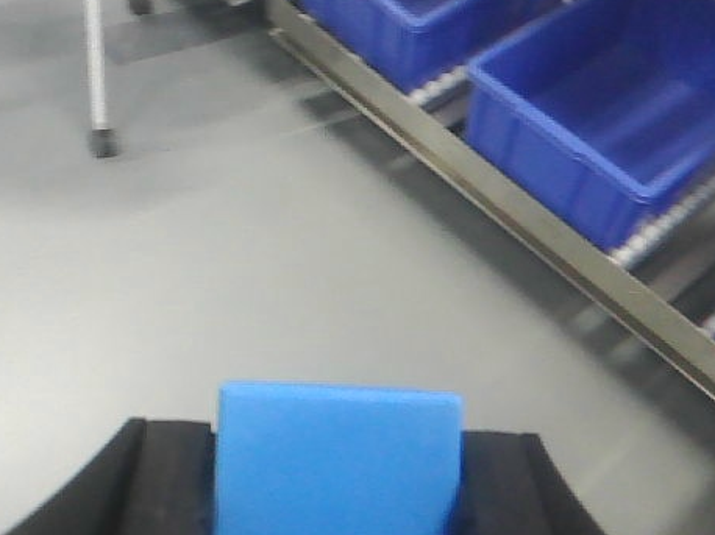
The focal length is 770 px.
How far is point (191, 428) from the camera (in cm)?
11.4
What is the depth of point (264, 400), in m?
0.105
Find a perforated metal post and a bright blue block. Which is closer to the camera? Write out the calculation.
Perforated metal post: at (102, 136), depth ≈ 146.7 cm
Bright blue block: at (337, 487), depth ≈ 10.2 cm
Compare the depths: 10.2 < 146.7
Answer: bright blue block
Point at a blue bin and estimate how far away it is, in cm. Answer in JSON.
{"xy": [612, 102], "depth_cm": 199.3}
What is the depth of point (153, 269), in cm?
112.6
